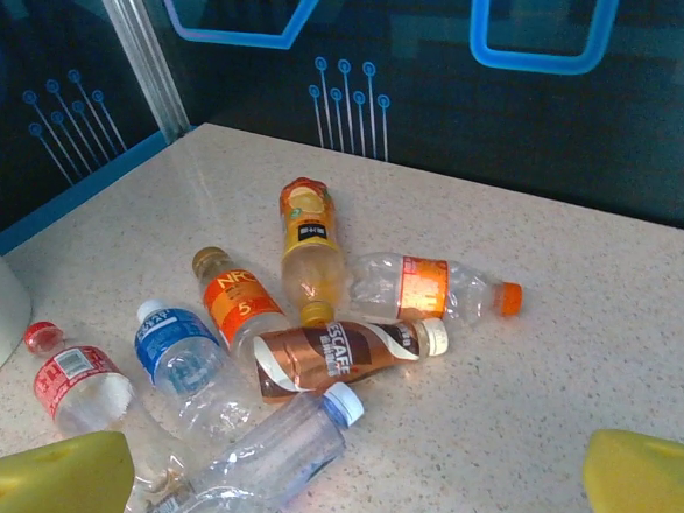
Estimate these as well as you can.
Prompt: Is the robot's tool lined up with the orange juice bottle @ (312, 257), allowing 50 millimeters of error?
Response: No

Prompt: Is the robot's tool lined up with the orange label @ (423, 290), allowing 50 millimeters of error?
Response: No

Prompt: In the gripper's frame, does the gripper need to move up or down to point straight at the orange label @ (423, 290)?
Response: To aim directly at the orange label @ (423, 290), the end effector must shift, in its own frame, down.

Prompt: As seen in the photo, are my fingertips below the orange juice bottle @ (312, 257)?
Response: Yes.

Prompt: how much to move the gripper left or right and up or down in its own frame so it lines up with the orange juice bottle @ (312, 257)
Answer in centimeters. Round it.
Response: To line the gripper up with the orange juice bottle @ (312, 257) in its own frame, it should move 4 centimeters to the left and 10 centimeters down.

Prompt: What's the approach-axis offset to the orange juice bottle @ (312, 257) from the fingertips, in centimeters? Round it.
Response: The forward offset of the orange juice bottle @ (312, 257) from the gripper's fingertips along the gripper's axis is 33 centimeters.

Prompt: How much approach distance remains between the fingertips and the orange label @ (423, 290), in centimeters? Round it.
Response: To be level with the orange label @ (423, 290), the gripper must still advance 29 centimeters.

